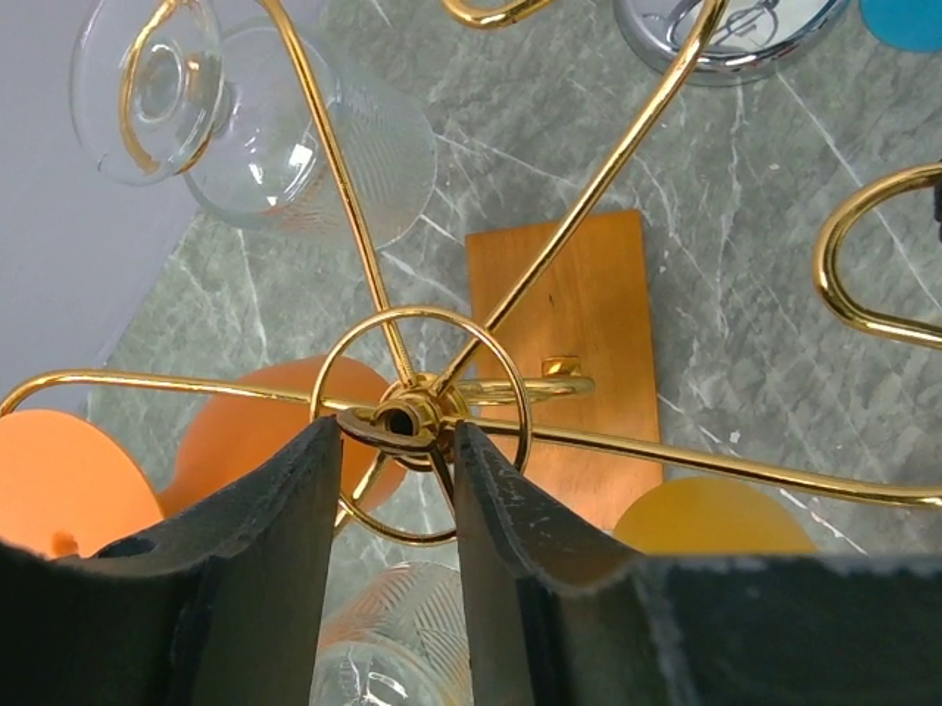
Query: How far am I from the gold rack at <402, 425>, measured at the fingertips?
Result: 10 millimetres
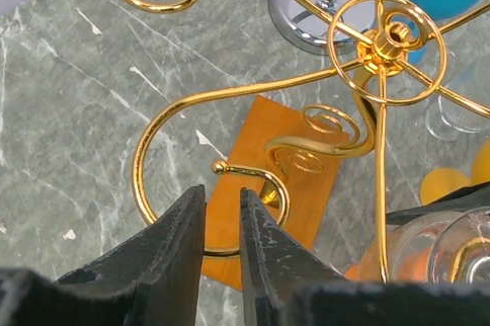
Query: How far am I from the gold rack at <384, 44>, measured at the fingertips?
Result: 114 millimetres
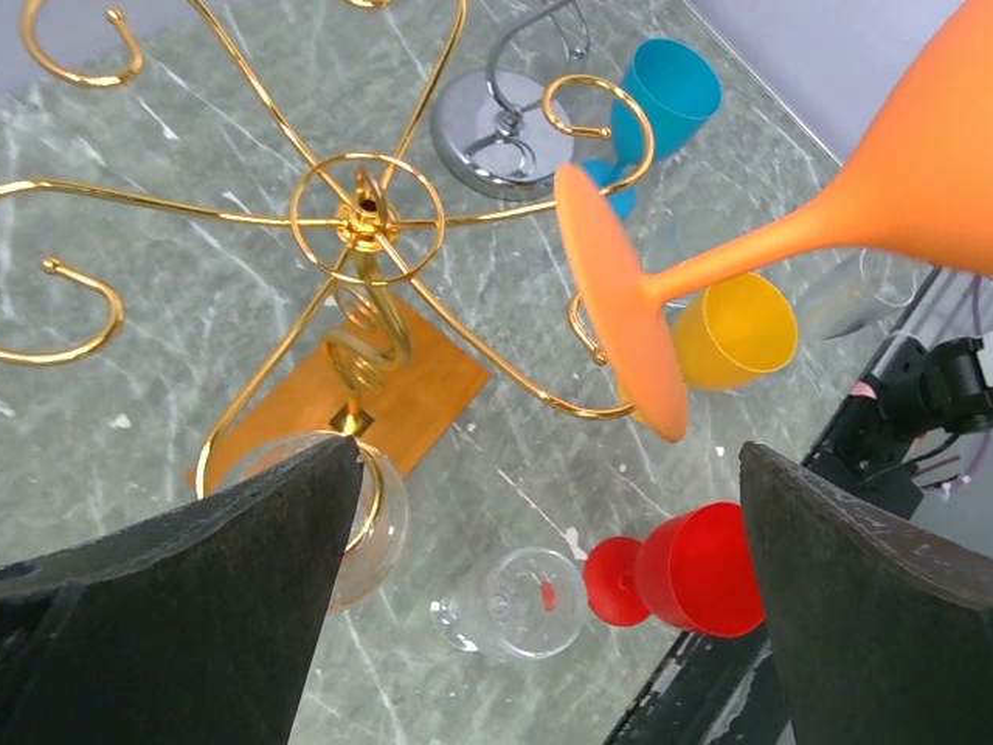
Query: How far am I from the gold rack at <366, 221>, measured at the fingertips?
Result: 143 millimetres
